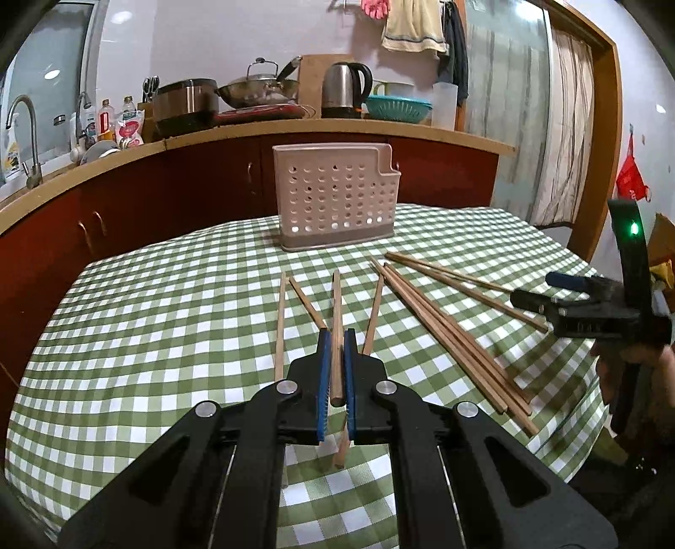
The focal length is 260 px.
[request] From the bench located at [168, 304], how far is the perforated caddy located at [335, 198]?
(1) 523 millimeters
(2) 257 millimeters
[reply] (2) 257 millimeters
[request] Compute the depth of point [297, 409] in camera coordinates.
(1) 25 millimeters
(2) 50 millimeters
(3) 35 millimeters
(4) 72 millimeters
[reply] (4) 72 millimeters
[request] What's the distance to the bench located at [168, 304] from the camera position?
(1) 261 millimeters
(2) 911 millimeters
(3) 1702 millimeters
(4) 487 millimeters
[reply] (1) 261 millimeters
